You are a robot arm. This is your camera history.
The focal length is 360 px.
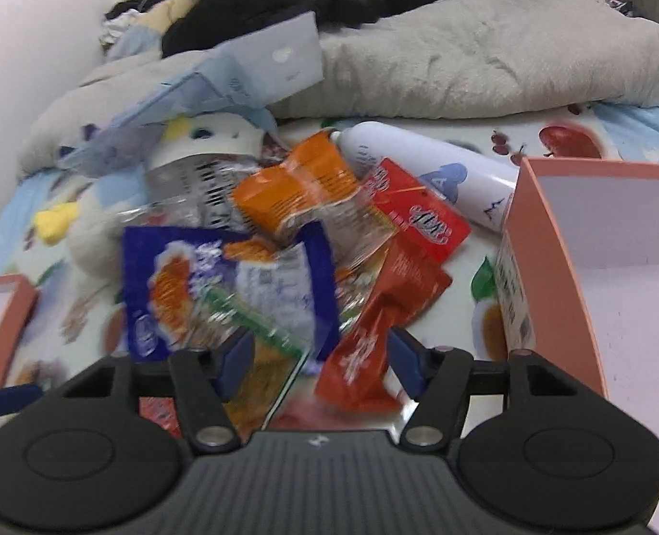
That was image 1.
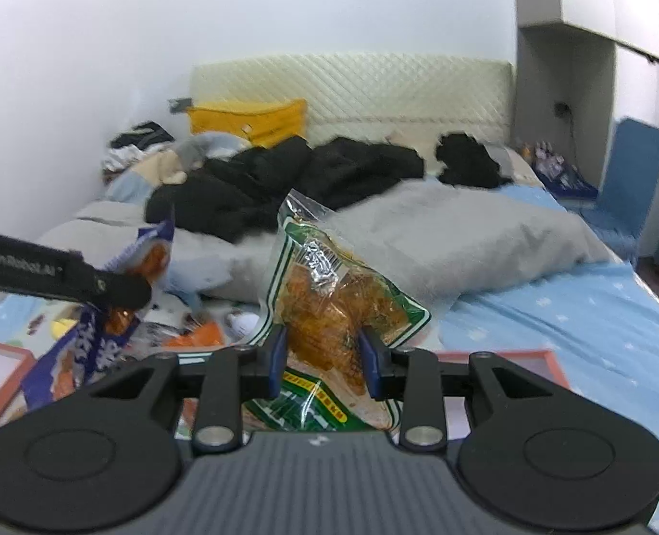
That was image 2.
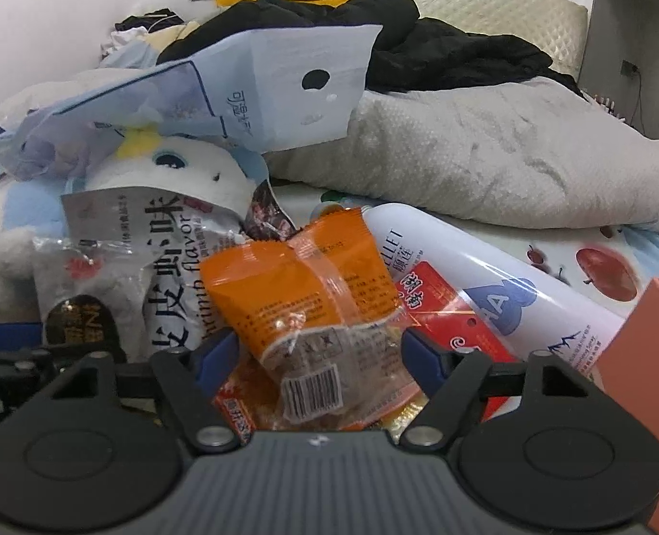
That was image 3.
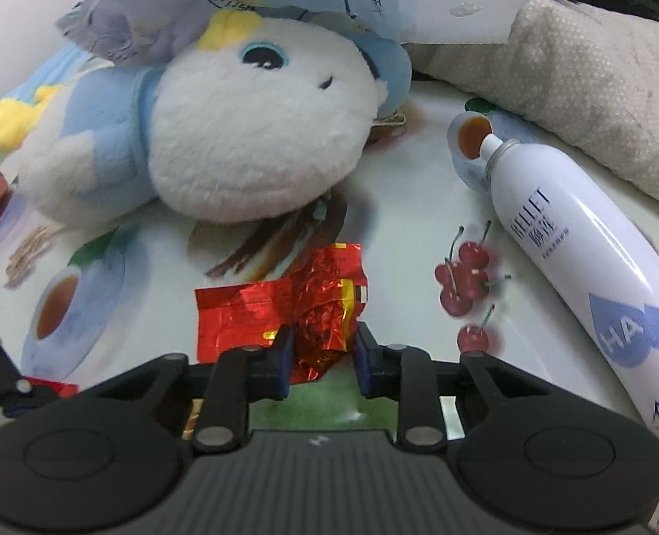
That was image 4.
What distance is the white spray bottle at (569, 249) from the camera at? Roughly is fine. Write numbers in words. Sixteen centimetres.
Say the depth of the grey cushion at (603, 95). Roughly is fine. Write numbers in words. Eighteen centimetres.
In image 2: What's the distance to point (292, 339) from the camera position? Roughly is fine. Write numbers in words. Fourteen centimetres.
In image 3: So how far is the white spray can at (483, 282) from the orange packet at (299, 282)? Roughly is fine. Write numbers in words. Twelve centimetres.
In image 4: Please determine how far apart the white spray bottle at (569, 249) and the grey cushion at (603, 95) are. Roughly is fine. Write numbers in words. Fourteen centimetres.
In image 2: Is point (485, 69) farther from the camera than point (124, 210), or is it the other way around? Point (485, 69).
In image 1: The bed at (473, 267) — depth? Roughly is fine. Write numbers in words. Twenty-seven centimetres.
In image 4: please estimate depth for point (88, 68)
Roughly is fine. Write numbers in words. Thirty-five centimetres.
